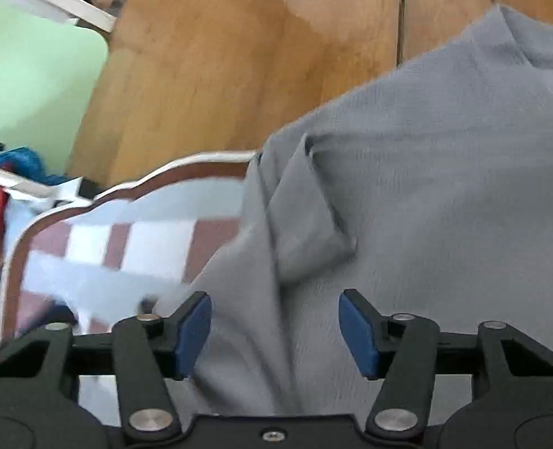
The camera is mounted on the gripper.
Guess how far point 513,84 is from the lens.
17.1 cm
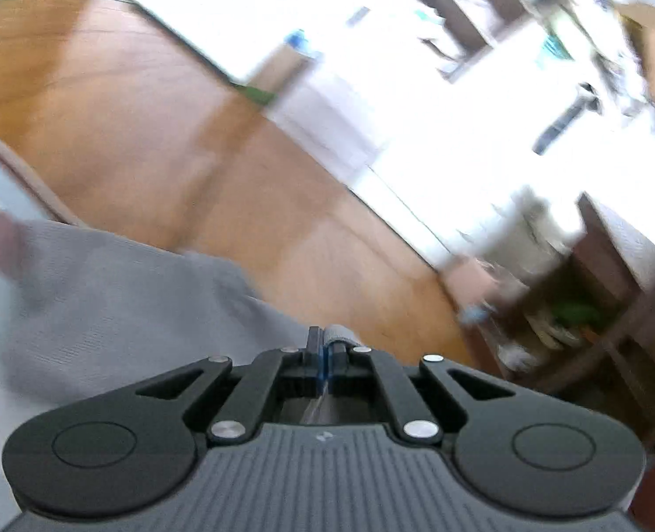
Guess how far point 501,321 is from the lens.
112.6 cm
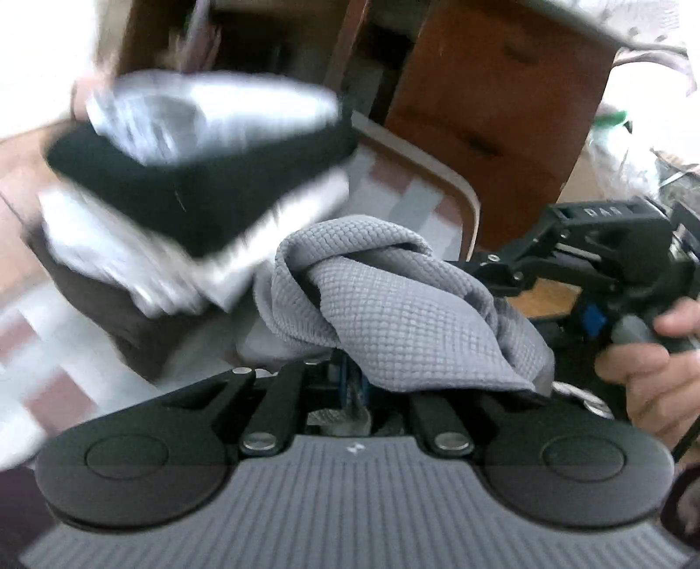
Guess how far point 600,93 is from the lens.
42.9 cm
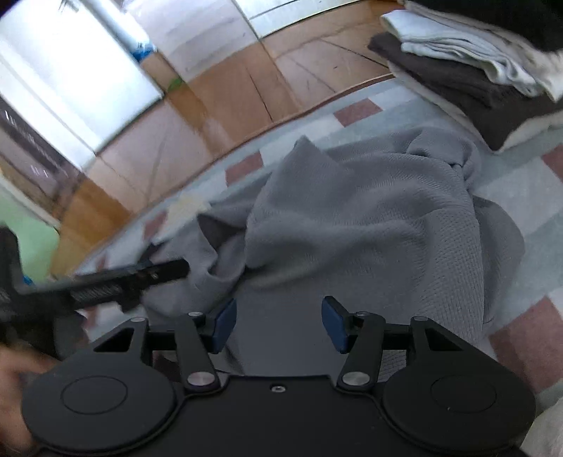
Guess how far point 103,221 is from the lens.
55.1 cm
